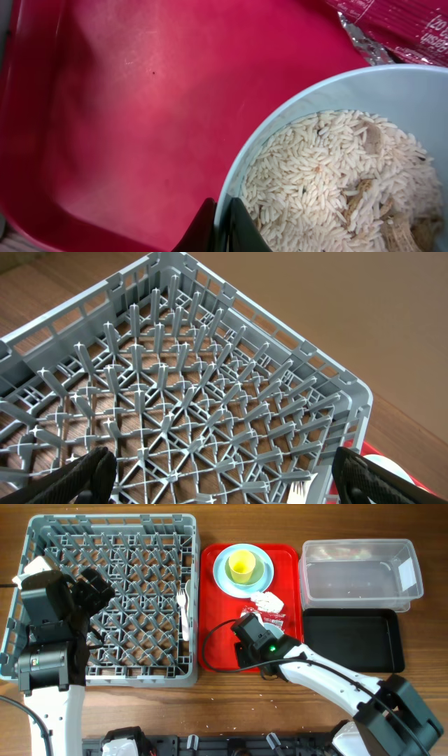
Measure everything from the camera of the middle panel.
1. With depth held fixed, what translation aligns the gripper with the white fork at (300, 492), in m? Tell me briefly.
Shift 0.130 metres right and 0.270 metres down.
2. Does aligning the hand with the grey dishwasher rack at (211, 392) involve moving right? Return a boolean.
false
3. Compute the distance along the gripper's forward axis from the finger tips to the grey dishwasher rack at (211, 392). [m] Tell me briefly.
Approx. 0.301 metres.
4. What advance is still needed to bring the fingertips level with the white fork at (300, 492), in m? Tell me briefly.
Around 0.188 metres to go.
